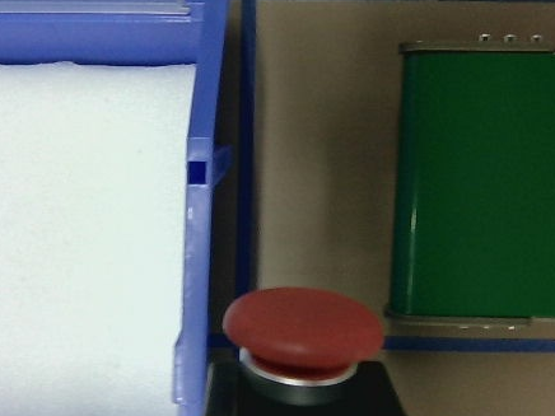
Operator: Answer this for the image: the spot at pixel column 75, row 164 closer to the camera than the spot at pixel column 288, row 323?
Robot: no
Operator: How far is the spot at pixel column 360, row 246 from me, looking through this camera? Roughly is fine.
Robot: The spot at pixel column 360, row 246 has a depth from the camera of 0.41 m.
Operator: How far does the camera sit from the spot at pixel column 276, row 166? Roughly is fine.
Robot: The spot at pixel column 276, row 166 appears at a camera distance of 0.40 m.
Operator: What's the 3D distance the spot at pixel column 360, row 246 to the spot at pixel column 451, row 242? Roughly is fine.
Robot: Going straight from the spot at pixel column 360, row 246 to the spot at pixel column 451, row 242 covers 0.08 m.
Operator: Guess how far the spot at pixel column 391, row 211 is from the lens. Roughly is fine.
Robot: Seen from the camera, the spot at pixel column 391, row 211 lies at a depth of 0.41 m.
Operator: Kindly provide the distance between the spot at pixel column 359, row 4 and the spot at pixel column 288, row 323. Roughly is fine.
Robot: The direct distance between the spot at pixel column 359, row 4 and the spot at pixel column 288, row 323 works out to 0.29 m.
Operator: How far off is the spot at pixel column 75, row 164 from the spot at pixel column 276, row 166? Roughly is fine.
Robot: The estimated distance from the spot at pixel column 75, row 164 to the spot at pixel column 276, row 166 is 0.13 m.
